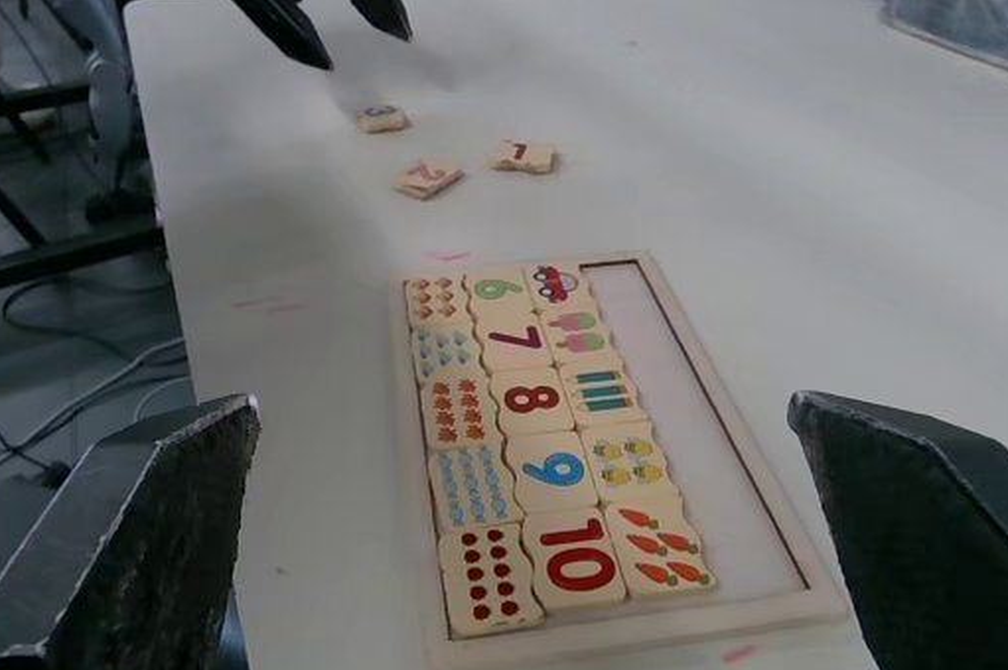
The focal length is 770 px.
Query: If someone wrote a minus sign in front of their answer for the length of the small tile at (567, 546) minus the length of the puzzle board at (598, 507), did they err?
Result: no
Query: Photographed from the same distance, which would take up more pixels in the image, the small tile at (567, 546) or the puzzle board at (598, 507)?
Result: the puzzle board
